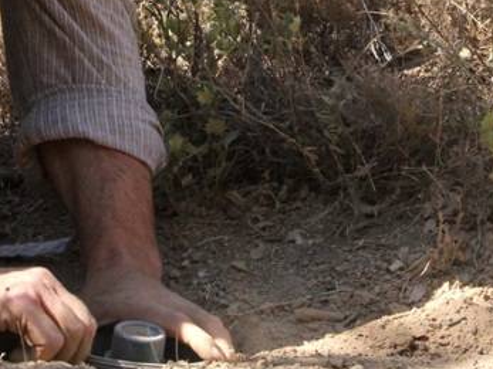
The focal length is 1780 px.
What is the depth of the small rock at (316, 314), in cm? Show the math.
Edge pixels: (293, 313), (346, 318)
Real span ≈ 10.3 cm
Apparent span = sqrt((346 - 293)^2 + (318 - 313)^2) = 53 px
Depth = focal length * real span / apparent span = 1780 * 10.3 / 53 = 345.9 cm
